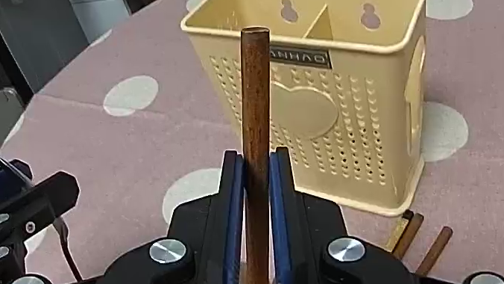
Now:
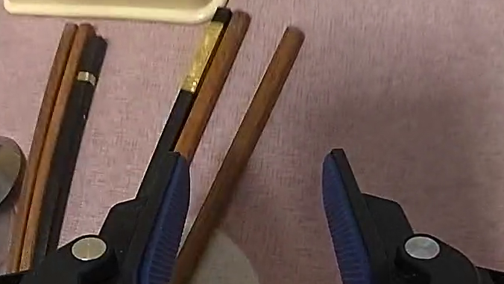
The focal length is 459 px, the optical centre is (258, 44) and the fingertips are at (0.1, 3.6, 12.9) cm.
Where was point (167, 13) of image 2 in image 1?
[374, 208]
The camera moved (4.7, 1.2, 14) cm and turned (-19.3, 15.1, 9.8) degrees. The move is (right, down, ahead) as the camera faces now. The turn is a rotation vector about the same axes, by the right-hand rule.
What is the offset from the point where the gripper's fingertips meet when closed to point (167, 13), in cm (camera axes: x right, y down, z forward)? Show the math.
Match in image 1: (374, 208)
Lens distortion: too large to triangulate
Estimated depth ≈ 20.0 cm
Right of the camera = (x - centre x) · depth / focal length = (167 - 258) · 20.0 / 459 = -4.0 cm
Down from the camera = (y - centre y) · depth / focal length = (13 - 44) · 20.0 / 459 = -1.4 cm
From the fingertips = (right, down, depth) - fingertips = (-4.0, -1.4, 20.0) - (0.1, 3.6, 12.9) = (-4.1, -5.0, 7.1) cm
Is that point where the fingertips would close? no
